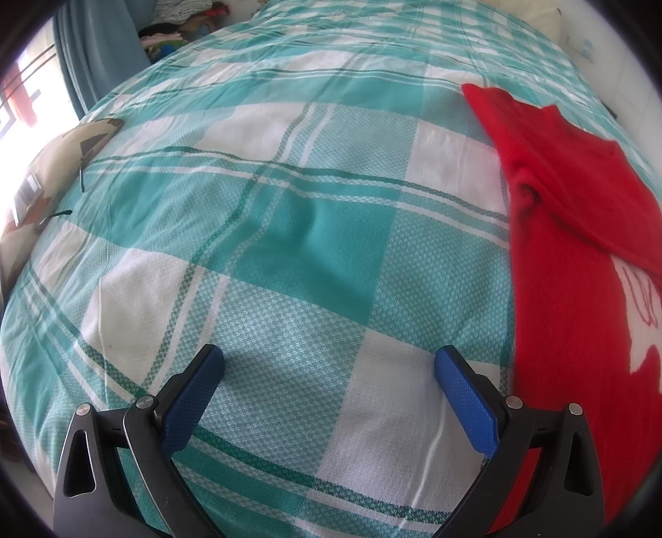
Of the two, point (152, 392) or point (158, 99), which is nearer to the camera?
point (152, 392)

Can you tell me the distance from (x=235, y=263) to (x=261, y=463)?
0.098 metres

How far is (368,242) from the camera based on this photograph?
0.128 m

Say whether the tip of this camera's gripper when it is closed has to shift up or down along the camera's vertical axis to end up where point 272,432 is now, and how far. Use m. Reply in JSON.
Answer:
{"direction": "down", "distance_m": 0.031}

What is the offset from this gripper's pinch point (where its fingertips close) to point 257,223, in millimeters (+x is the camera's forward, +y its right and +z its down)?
(8, -39, -64)

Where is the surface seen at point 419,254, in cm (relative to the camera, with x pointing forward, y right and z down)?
(12.3, 4.6, -1.0)

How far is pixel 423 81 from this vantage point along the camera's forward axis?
0.198 m

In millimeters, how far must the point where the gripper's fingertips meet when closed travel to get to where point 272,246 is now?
58

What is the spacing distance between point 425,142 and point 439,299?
0.410 ft

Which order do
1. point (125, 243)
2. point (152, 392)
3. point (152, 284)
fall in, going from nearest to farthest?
1. point (152, 392)
2. point (152, 284)
3. point (125, 243)

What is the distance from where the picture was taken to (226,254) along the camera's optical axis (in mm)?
130

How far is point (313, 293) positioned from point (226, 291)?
44mm

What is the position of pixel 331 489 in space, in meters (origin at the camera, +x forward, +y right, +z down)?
(0.079, 0.001, 0.088)

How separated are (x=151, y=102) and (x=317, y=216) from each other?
43.6 centimetres

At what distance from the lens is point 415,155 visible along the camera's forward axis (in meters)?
0.158

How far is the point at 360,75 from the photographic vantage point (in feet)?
0.698

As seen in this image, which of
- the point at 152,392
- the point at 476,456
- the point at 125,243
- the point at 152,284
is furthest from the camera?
the point at 125,243

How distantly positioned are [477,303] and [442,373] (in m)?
0.041

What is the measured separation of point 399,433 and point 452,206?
12.7cm

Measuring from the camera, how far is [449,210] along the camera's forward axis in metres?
0.137

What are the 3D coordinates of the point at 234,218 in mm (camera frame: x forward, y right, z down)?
(141, -55, -34)

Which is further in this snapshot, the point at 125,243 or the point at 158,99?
the point at 158,99

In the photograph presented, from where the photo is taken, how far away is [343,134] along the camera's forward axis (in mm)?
171

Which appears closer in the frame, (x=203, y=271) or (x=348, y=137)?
(x=203, y=271)

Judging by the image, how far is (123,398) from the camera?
0.093 m

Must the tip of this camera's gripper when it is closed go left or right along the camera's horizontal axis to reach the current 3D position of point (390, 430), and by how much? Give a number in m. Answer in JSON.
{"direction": "right", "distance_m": 0.025}

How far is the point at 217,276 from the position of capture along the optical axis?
124mm
